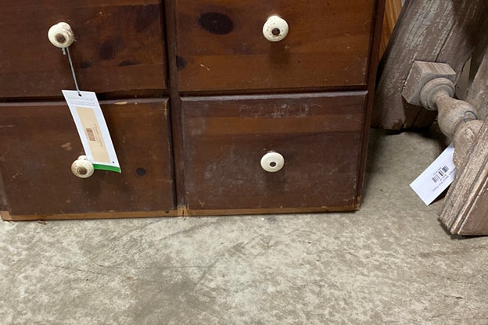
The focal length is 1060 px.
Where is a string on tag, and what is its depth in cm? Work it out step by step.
Position in the image: (72, 68)
Opposite edges: (66, 46), (79, 95)
Apparent size = √((79 - 66)² + (95 - 46)²) = 51 px
Real size ≈ 6.7 cm
Distance from the camera = focal length × real size / apparent size = 1060 × 6.7 / 51 = 139.3 cm
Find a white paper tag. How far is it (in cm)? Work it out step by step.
Position in the image: (92, 129)
Opposite edges: (73, 90), (113, 171)
Apparent size = √((113 - 73)² + (171 - 90)²) = 90 px
Real size ≈ 12.4 cm
Distance from the camera = focal length × real size / apparent size = 1060 × 12.4 / 90 = 146.0 cm
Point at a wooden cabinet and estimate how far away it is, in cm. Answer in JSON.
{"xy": [174, 16], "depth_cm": 137.9}
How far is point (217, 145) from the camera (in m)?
1.485
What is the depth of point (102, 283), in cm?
146.3
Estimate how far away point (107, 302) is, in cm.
143.5
